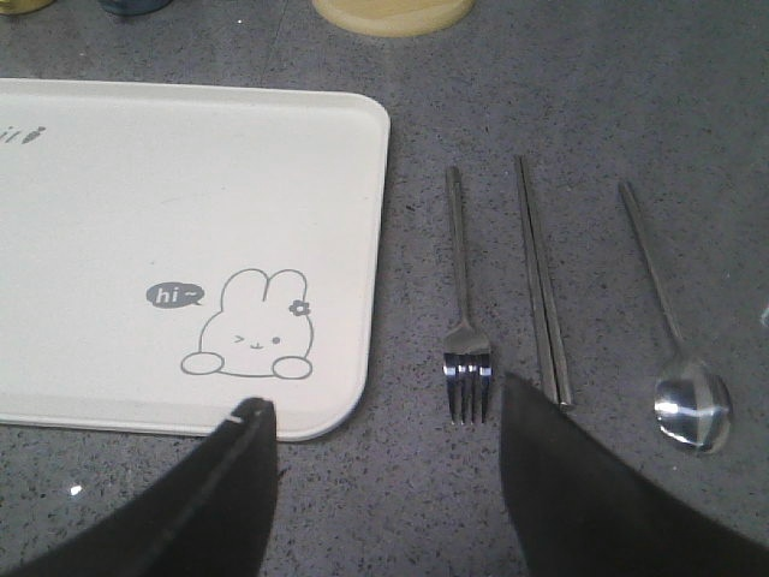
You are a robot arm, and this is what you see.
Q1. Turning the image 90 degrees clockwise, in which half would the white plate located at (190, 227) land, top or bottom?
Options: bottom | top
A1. top

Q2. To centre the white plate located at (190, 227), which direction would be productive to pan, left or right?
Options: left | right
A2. left

